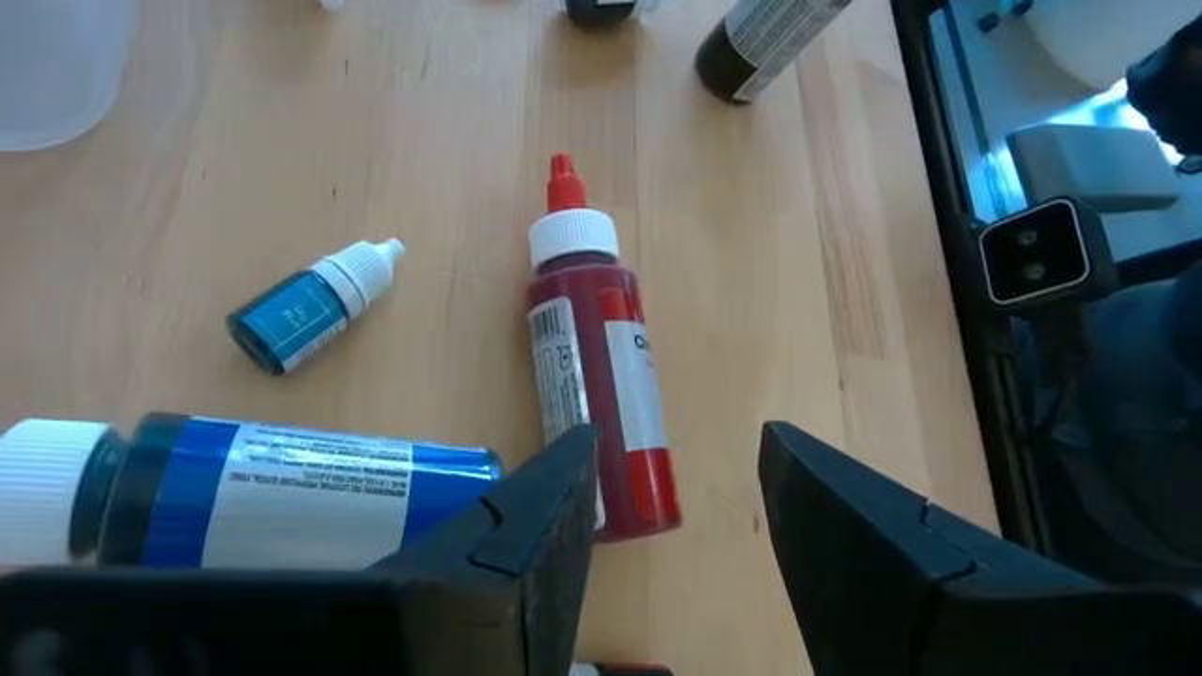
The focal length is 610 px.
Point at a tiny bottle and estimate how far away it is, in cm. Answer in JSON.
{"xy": [594, 367], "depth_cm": 16.4}
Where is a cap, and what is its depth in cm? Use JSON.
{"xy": [357, 269], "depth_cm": 15.9}
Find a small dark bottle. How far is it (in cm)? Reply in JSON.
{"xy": [748, 57], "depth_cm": 25.1}
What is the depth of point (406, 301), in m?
0.18
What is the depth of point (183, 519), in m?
0.11
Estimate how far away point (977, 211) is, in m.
0.33
